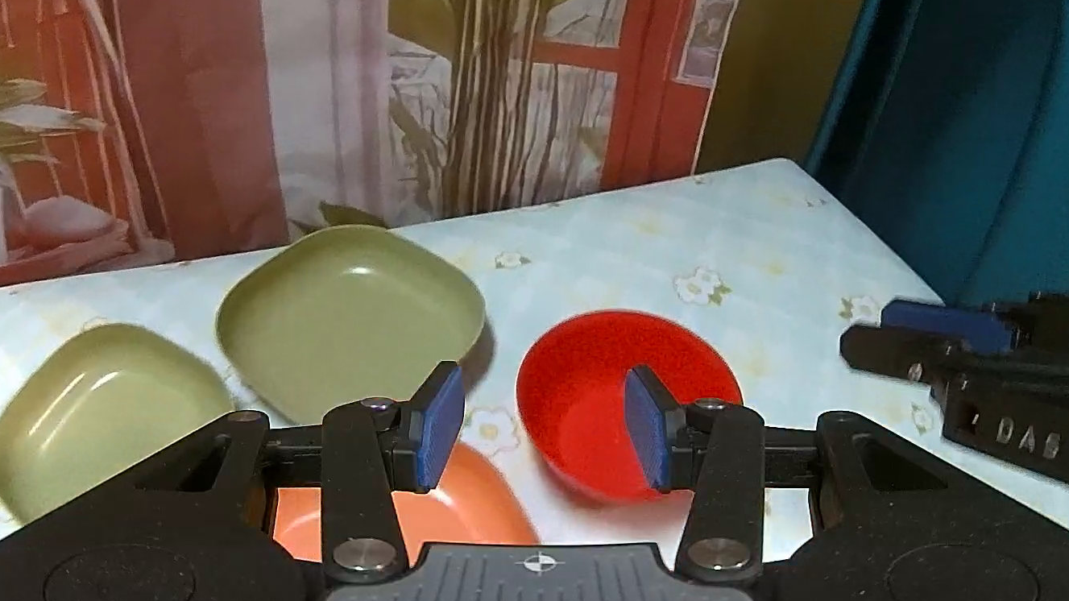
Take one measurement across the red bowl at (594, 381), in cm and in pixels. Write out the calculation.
Actual size ≈ 10.4 cm
Edges: (555, 471), (677, 324)
Apparent size = √((677 − 555)² + (471 − 324)²) = 191 px
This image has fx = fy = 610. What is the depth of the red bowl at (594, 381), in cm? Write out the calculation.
Depth = focal length × actual size ÷ apparent size = 610 × 10.4 ÷ 191 = 33.2 cm
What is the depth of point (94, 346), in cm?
28.8
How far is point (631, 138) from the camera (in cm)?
54.0
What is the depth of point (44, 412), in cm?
25.3
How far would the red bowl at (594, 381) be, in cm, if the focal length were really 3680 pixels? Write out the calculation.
Depth = focal length × actual size ÷ apparent size = 3680 × 10.4 ÷ 191 = 200.4 cm
